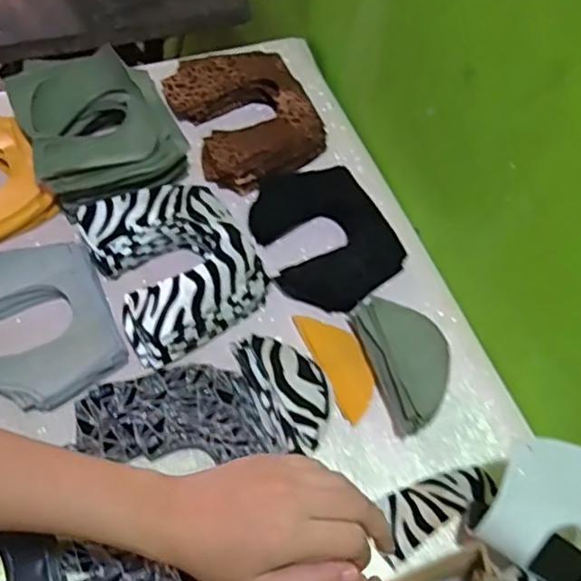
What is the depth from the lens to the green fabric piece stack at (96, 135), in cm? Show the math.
Edge pixels: (75, 58), (123, 192)
Actual span across the view ≈ 14.6 cm
Apparent span = √((123 - 75)² + (192 - 58)²) = 142 px
Focal length ≈ 630 px
Distance from the camera = focal length · actual span / apparent span = 630 · 14.6 / 142 = 64.8 cm
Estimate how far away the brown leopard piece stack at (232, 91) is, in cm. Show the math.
Edge pixels: (184, 60), (250, 192)
Actual span across the view ≈ 16.3 cm
Apparent span = √((250 - 184)² + (192 - 60)²) = 148 px
Distance from the camera = focal length · actual span / apparent span = 630 · 16.3 / 148 = 69.4 cm
